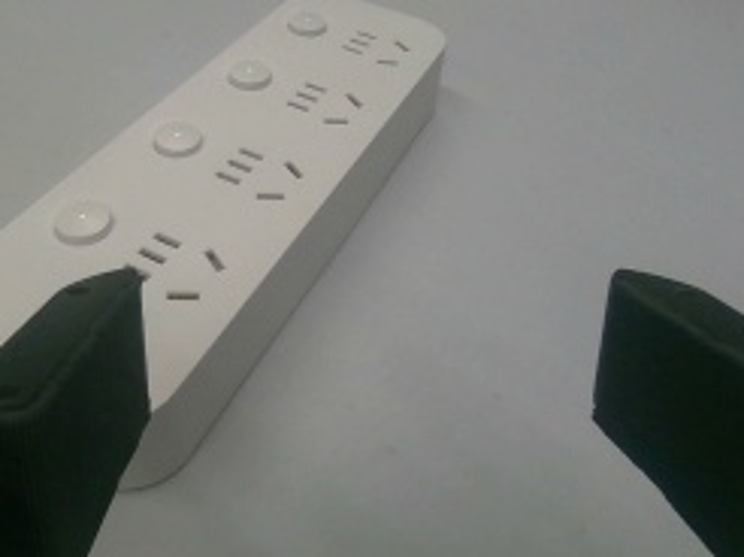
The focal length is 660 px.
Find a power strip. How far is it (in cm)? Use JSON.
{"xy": [216, 201], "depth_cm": 18.2}
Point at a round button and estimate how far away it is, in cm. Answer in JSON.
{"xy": [83, 222], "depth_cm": 17.0}
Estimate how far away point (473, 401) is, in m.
0.182
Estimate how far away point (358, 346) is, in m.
0.191
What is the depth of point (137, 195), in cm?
18.2
